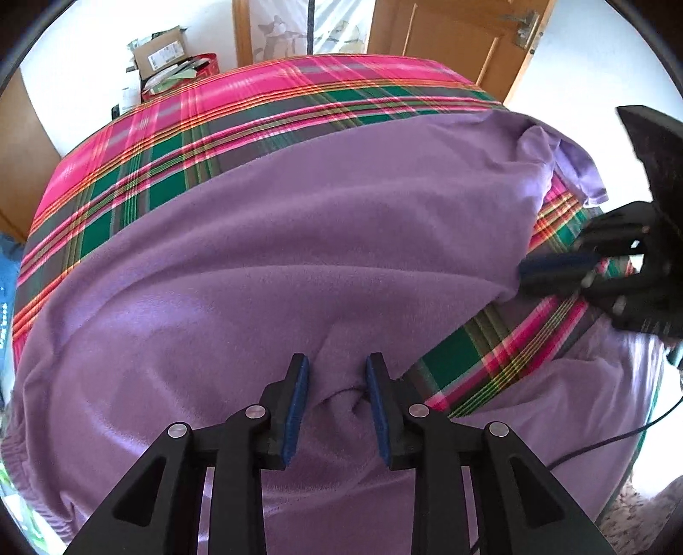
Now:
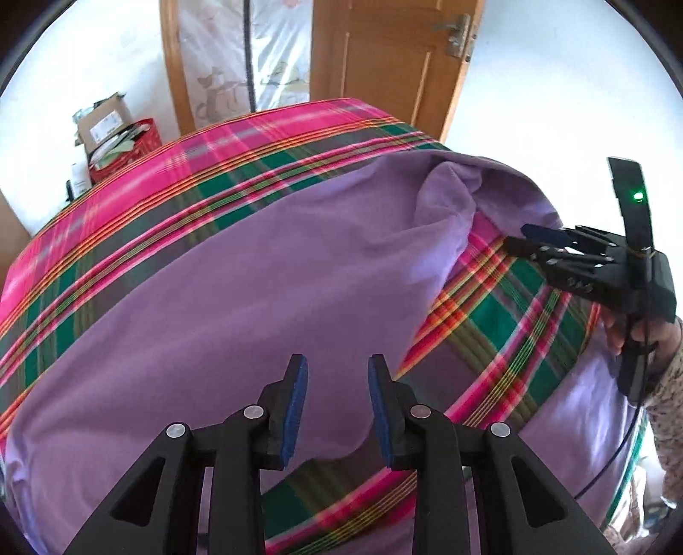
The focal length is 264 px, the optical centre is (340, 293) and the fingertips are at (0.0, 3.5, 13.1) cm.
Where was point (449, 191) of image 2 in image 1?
[539, 146]
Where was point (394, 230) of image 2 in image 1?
[504, 160]
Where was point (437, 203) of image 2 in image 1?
[530, 152]
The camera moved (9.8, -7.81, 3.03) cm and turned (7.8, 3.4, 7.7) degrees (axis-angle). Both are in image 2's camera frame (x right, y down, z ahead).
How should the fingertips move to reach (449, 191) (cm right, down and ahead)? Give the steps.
In image 1: (539, 146)
Lens distortion: too large to triangulate
Depth by eye ≈ 21.5 cm
Right of the camera ≈ 10.0 cm
Down from the camera ≈ -9.4 cm
From the fingertips = (right, down, depth) − fingertips = (10.0, -9.4, 21.5) − (0.0, 3.5, 13.1) = (10.0, -12.9, 8.4) cm
Would the fingertips close on that exact spot? no
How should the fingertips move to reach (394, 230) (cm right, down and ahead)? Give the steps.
In image 1: (504, 160)
Lens distortion: too large to triangulate
Depth by eye ≈ 21.0 cm
Right of the camera ≈ 4.4 cm
Down from the camera ≈ -5.2 cm
From the fingertips = (right, down, depth) − fingertips = (4.4, -5.2, 21.0) − (0.0, 3.5, 13.1) = (4.4, -8.7, 7.9) cm
Would the fingertips close on that exact spot? no
